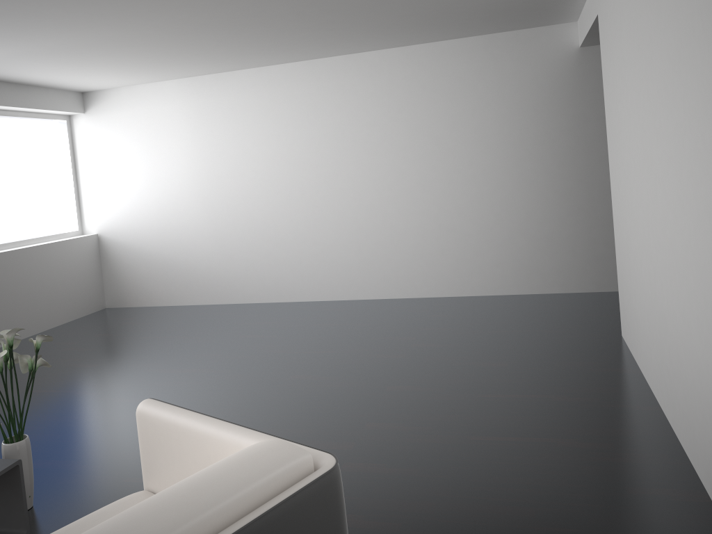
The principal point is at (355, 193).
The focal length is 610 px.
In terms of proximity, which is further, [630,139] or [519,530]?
[630,139]

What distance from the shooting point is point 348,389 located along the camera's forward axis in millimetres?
3784

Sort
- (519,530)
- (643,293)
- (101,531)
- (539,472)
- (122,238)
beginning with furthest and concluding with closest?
(122,238) → (643,293) → (539,472) → (519,530) → (101,531)

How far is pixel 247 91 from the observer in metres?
6.48

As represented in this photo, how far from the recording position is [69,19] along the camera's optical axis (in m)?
4.04

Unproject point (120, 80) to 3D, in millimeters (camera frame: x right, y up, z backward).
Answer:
(-2478, 1192, -6446)

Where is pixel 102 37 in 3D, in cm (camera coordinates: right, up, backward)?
(-190, 117, -459)

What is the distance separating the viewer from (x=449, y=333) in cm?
479

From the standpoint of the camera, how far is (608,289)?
18.6 feet

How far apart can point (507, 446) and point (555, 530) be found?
0.66 m

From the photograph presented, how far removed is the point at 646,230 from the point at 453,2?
2246 mm

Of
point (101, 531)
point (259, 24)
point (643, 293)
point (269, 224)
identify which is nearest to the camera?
point (101, 531)

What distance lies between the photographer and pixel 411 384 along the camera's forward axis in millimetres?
3755

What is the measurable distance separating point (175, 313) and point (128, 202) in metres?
1.42

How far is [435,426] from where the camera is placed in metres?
3.13

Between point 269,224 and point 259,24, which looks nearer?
point 259,24

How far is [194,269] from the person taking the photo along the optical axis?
679 centimetres

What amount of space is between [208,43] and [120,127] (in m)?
2.36

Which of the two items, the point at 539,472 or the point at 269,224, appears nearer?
the point at 539,472

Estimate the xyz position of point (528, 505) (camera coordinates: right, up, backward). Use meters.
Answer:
(0.67, -1.20, -2.36)

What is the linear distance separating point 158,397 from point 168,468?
2.20 m

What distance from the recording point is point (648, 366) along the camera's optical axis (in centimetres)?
339

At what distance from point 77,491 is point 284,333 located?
8.36ft
